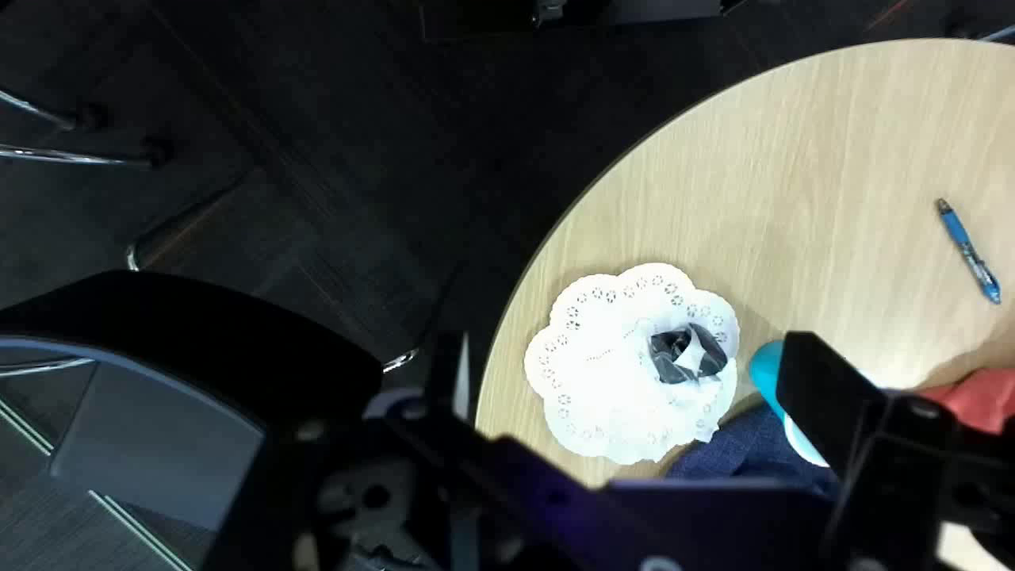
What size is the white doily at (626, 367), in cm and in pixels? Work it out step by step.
True size ≈ 22.5 cm
Edges: (532, 386), (738, 345)
Size in pixels = √((738 − 532)² + (386 − 345)²) = 210 px
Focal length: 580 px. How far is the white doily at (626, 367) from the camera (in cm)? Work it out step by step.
Depth = focal length × true size ÷ size in pixels = 580 × 22.5 ÷ 210 = 62.1 cm
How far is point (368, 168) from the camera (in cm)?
133.2
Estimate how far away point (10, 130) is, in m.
1.276
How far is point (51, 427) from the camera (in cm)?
147.1
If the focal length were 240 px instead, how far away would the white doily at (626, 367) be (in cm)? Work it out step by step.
Depth = focal length × true size ÷ size in pixels = 240 × 22.5 ÷ 210 = 25.7 cm
